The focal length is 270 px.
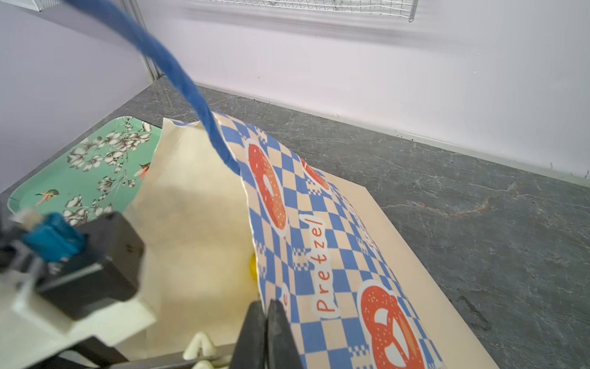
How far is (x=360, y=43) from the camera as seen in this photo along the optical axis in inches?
21.39

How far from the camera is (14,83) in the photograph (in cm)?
53.3

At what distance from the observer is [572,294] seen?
16.15 inches

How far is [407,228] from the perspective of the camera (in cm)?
46.8

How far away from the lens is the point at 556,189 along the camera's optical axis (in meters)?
0.51

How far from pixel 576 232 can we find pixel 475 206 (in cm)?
12.9

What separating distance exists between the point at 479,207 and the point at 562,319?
160mm

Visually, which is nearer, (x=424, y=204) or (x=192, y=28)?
(x=424, y=204)

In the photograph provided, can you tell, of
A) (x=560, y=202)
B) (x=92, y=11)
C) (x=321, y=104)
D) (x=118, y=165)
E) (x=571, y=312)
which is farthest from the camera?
(x=321, y=104)

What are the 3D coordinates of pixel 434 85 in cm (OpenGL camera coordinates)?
(26.4, 18.1, -54.4)

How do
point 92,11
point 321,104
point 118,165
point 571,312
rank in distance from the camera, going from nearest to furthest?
point 92,11 < point 571,312 < point 118,165 < point 321,104

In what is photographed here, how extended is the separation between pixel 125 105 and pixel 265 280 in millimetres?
813

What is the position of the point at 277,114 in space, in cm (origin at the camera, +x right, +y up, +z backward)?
(-4.5, 16.4, -66.0)

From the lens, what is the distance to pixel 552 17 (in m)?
0.42

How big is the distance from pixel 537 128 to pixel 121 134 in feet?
2.85

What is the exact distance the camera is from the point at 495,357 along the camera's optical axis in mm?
365

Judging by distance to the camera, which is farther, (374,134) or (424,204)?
(374,134)

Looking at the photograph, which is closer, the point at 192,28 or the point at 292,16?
the point at 292,16

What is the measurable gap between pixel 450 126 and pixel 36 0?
0.81 m

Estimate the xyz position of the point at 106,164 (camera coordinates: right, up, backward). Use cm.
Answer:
(-42.6, 4.2, -56.3)

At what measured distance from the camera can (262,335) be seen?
0.08 metres

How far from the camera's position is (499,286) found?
1.362 ft

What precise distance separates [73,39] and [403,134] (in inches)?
32.80
